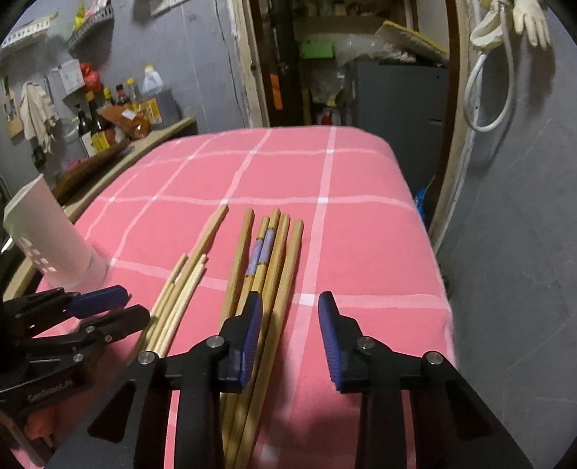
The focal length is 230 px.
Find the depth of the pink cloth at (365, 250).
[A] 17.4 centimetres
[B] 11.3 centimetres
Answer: [A]
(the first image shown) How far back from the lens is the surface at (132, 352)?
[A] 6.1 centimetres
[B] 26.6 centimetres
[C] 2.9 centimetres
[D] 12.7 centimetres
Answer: [D]
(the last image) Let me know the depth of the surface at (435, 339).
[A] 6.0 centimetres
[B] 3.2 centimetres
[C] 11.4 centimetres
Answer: [C]
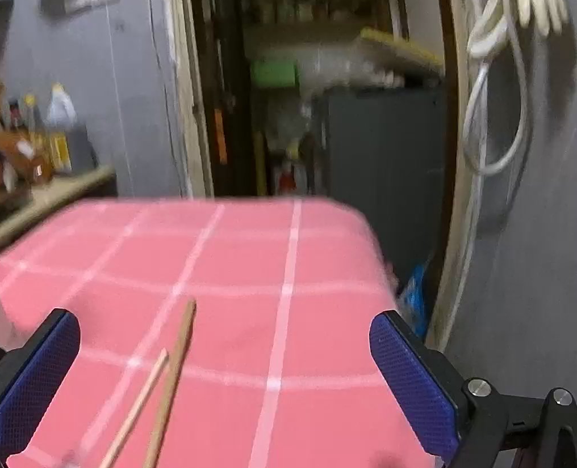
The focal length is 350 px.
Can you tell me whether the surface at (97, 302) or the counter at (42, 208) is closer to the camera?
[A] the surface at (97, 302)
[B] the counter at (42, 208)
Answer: [A]
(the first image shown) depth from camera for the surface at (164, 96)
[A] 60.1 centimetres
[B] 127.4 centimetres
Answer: [A]
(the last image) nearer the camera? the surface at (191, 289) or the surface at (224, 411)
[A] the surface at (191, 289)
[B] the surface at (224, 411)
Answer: [B]
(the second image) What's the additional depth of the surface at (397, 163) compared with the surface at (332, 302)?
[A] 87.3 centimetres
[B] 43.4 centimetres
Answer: [A]
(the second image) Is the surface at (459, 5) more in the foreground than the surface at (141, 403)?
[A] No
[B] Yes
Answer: [A]
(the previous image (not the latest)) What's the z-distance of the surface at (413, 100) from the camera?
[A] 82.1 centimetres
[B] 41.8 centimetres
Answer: [A]
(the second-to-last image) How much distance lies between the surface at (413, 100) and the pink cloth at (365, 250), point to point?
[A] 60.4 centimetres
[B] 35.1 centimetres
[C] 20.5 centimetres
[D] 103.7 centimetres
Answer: [D]
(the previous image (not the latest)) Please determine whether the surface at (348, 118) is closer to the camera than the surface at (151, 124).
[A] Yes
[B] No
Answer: [B]
